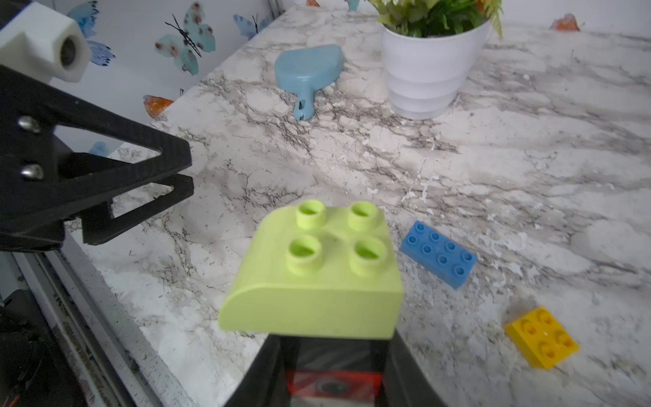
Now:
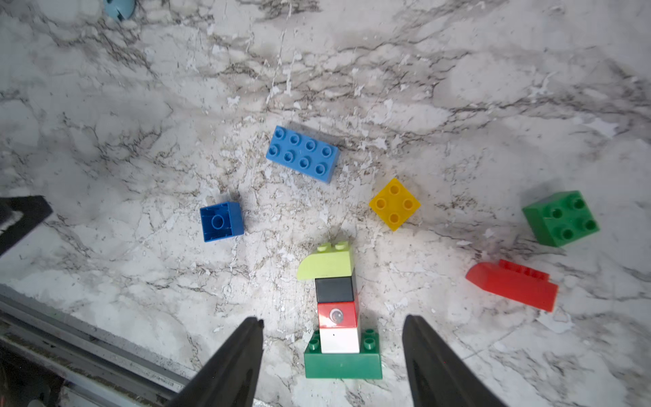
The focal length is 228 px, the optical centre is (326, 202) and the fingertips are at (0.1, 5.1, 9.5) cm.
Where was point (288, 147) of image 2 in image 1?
[426, 240]
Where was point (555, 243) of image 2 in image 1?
out of view
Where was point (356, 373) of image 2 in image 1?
out of view
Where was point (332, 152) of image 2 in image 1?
[473, 259]
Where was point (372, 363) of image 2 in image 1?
out of view
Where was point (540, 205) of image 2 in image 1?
out of view
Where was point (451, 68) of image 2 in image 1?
[587, 225]
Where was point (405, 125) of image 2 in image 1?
[541, 259]
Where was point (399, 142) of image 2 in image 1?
[536, 274]
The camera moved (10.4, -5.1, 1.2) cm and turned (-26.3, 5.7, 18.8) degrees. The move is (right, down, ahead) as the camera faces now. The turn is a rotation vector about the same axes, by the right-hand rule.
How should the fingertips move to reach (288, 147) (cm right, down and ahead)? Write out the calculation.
In image 1: (426, 240)
Lens distortion: small
Without the rotation = (426, 240) rotated by (26.3, -5.7, -18.8) degrees = (395, 103)
Shift in x = 395 - 288 = 107 px
Pixels from centre = 395 - 326 = 69 px
Depth = (focal length * move right - pixels from centre * move ahead) / shift = (228 * 10.4 - 69 * 1.2) / 107 = (2371.2 - 82.8) / 107 = 2288.4 / 107 = 21.4 cm
Right of the camera ~ -3.7 cm
Down from the camera ~ -4.8 cm
From the fingertips = (right, down, depth) - fingertips = (-3.7, -4.8, 21.4) - (0.1, 5.1, 9.5) = (-3.8, -9.9, 11.9) cm
Would closing now pinch that exact spot? no
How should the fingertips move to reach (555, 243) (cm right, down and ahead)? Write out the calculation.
In image 1: out of view, so can't triangulate
Estimated depth ~ 17.6 cm
Right of the camera ~ 17.7 cm
Down from the camera ~ 3.0 cm
From the fingertips = (right, down, depth) - fingertips = (17.7, 3.0, 17.6) - (0.1, 5.1, 9.5) = (17.6, -2.1, 8.1) cm
Would closing now pinch that exact spot? no
